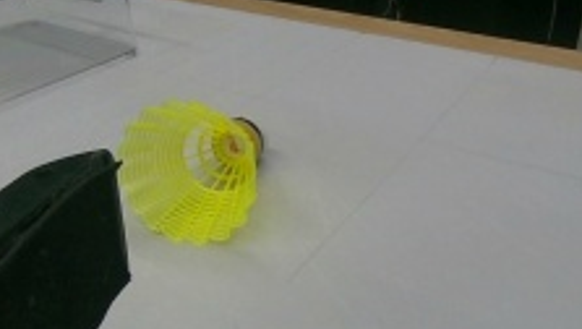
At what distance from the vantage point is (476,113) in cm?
34.5

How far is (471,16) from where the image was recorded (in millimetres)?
1681

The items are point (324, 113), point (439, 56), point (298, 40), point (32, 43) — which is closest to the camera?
point (324, 113)

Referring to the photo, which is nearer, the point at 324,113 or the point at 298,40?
the point at 324,113

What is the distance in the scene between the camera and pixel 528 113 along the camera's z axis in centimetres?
34.1

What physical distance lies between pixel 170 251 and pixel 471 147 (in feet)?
0.559

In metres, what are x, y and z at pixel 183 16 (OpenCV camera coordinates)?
(-0.096, -0.136, 0.533)

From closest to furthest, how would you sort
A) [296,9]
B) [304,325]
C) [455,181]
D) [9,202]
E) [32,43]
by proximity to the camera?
[9,202] → [304,325] → [455,181] → [32,43] → [296,9]

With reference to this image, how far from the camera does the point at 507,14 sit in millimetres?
1585

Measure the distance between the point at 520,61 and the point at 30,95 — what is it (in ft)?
1.137

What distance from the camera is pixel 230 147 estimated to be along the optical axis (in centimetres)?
26.3

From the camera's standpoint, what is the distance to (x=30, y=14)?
380 millimetres

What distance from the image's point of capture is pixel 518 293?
21.7 cm

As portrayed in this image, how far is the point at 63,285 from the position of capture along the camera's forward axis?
7.3 cm

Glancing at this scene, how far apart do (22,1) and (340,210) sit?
9.81 inches

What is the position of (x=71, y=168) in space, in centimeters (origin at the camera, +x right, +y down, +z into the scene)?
(-2.9, 0.0, 8.0)

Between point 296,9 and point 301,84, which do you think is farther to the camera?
point 296,9

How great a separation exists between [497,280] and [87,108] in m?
0.274

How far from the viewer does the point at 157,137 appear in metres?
0.257

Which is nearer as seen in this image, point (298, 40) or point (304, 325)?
point (304, 325)

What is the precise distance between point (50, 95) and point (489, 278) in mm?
309

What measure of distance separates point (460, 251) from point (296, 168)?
10.1 cm

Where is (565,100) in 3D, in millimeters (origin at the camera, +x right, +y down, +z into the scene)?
(179, -42, 351)
